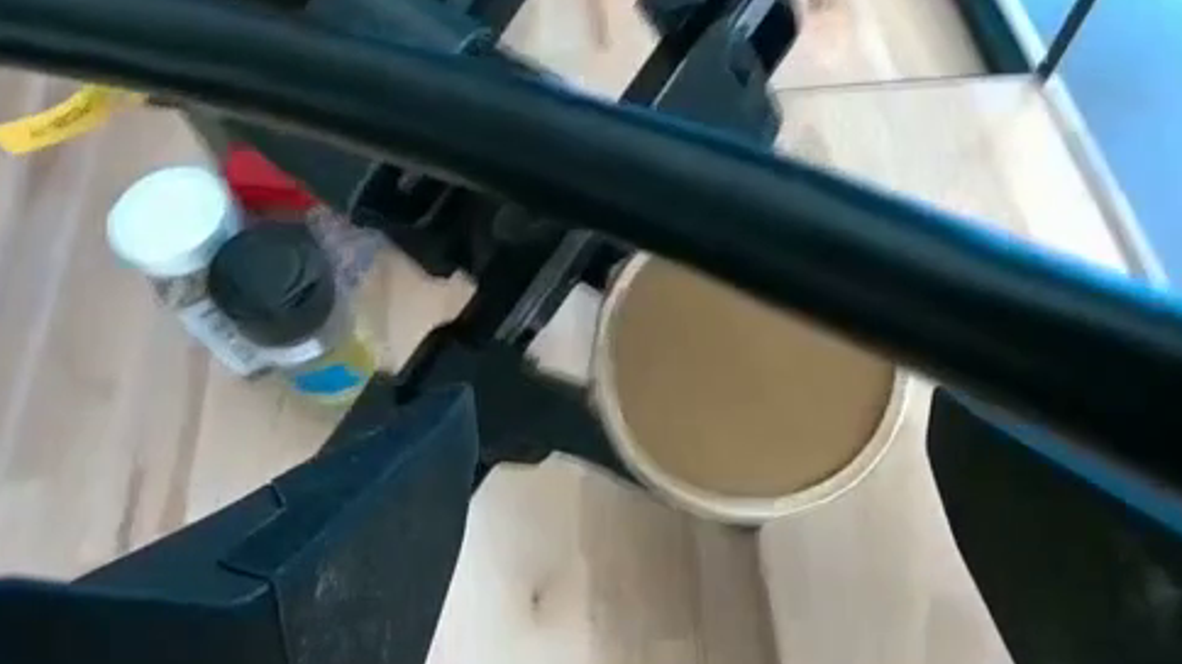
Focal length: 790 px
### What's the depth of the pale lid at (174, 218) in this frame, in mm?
302

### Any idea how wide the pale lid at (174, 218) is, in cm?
4.5

